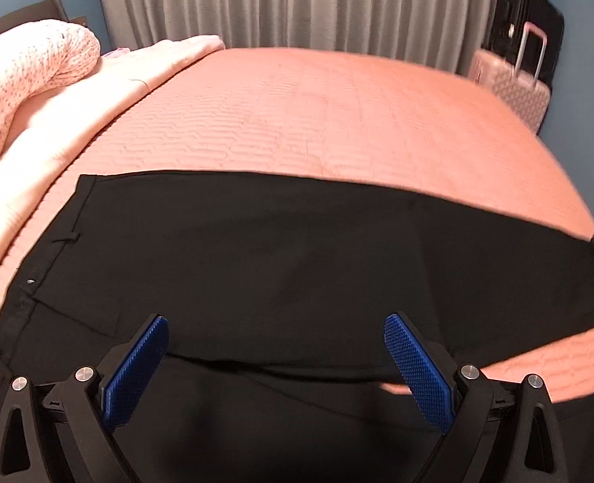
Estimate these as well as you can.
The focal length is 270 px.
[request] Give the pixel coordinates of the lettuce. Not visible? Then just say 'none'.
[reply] none
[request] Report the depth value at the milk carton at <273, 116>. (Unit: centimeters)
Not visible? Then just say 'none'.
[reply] none
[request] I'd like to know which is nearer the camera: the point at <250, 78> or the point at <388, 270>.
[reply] point at <388, 270>
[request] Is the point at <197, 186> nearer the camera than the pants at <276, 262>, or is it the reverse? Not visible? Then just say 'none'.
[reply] pants at <276, 262>
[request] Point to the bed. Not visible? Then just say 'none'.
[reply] <319, 122>
